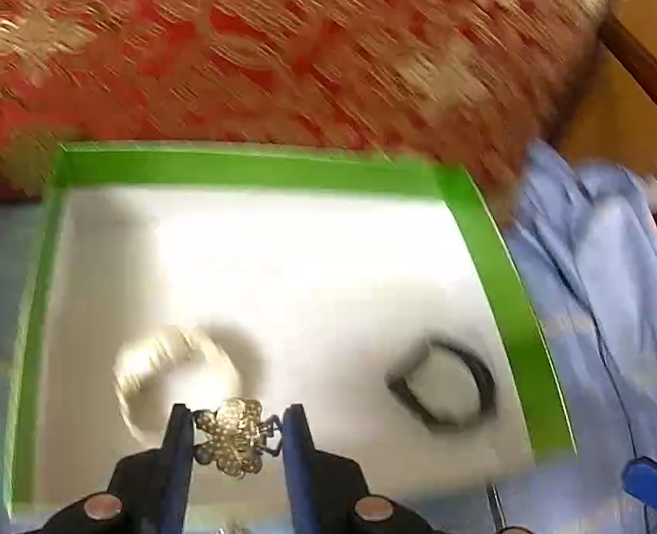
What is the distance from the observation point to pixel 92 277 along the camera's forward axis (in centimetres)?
27.3

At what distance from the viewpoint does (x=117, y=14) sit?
0.640 ft

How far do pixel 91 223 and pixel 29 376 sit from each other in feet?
0.457

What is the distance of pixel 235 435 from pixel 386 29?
0.212 meters

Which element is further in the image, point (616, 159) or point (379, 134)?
point (616, 159)

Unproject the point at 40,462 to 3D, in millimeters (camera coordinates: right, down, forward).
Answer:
(-131, 92, 179)

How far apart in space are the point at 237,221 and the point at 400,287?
4.86 inches

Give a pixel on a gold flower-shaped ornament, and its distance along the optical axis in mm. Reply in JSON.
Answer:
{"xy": [232, 434], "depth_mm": 117}

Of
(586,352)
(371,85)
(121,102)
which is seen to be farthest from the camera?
(586,352)

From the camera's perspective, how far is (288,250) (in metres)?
0.330

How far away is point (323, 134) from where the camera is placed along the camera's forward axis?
0.280m

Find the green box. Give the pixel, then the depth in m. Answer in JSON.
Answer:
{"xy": [26, 347], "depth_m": 0.171}

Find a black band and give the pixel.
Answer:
(442, 382)

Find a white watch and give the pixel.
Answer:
(169, 375)

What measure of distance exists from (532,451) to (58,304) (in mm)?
293

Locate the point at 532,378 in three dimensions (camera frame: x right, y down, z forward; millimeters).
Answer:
(126, 64, 266)

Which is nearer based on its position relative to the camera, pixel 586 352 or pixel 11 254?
pixel 11 254

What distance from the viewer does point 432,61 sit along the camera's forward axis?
0.824 feet

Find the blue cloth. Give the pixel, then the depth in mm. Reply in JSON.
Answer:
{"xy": [616, 301], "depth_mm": 370}

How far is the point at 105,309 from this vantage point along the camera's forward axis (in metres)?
0.264

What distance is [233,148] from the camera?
0.904 feet

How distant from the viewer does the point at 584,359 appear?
14.02 inches
